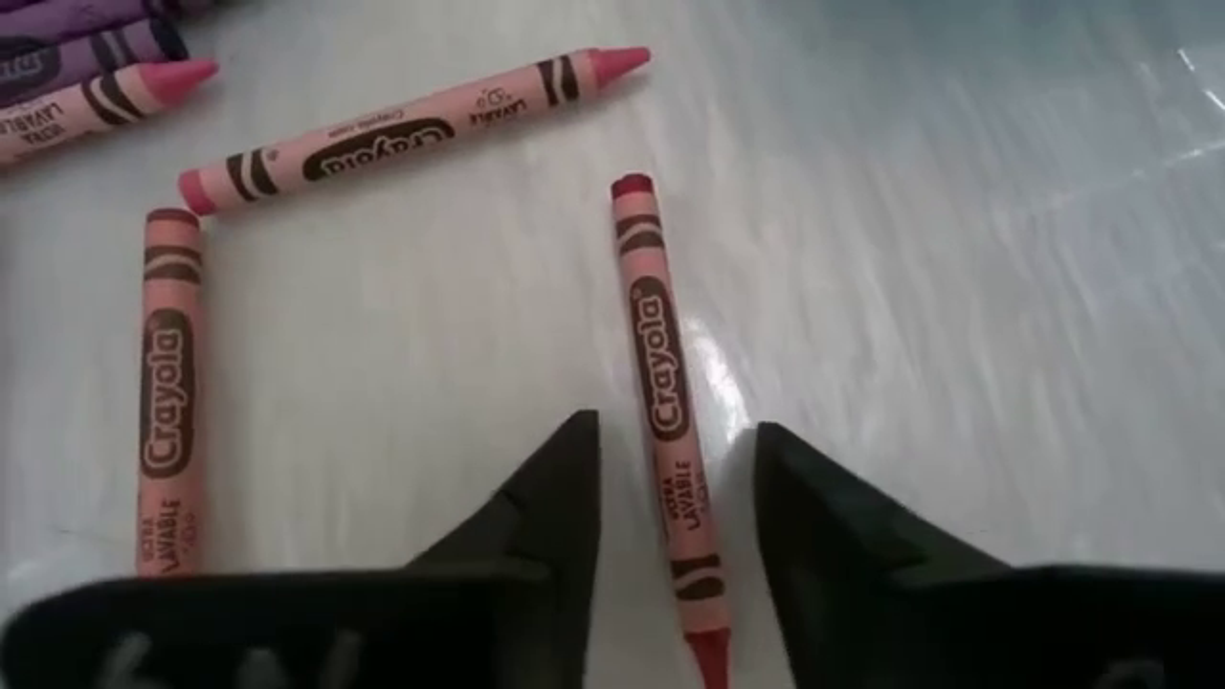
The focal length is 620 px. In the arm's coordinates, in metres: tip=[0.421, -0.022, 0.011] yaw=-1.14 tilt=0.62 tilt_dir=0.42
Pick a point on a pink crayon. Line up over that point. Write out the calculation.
Pink crayon: at (261, 173)
Where the gripper would land: (680, 452)
Error right in the picture ≈ -0.075 m
Error up in the picture ≈ 0.048 m
Picture right, in the arm's axes = (cos(yaw), sin(yaw)) = (cos(-1.14), sin(-1.14)) = (0.418, -0.909)
Picture up, in the arm's axes = (-sin(yaw), cos(yaw)) = (0.909, 0.418)
Move = error right × picture right + error up × picture up = -0.075 × (0.418, -0.909) + 0.048 × (0.909, 0.418) = (0.012, 0.088) m
Target = tip + move = (0.421, -0.022) + (0.012, 0.088) = (0.433, 0.066) m
Length of the move = √(0.012² + 0.088²) = 0.089 m
Already lined up (within 0.02 m)? 0.089 ≥ 0.02, so no
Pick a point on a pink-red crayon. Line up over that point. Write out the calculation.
Pink-red crayon: at (173, 333)
Where the gripper would land: (680, 452)
Error right in the picture ≈ -0.087 m
Error up in the picture ≈ 0.019 m
Picture right, in the arm's axes = (cos(yaw), sin(yaw)) = (cos(-1.14), sin(-1.14)) = (0.418, -0.909)
Picture up, in the arm's axes = (-sin(yaw), cos(yaw)) = (0.909, 0.418)
Move = error right × picture right + error up × picture up = -0.087 × (0.418, -0.909) + 0.019 × (0.909, 0.418) = (-0.019, 0.087) m
Target = tip + move = (0.421, -0.022) + (-0.019, 0.087) = (0.402, 0.065) m
Length of the move = √((-0.019)² + 0.087²) = 0.089 m
Already lined up (within 0.02 m)? 0.089 ≥ 0.02, so no
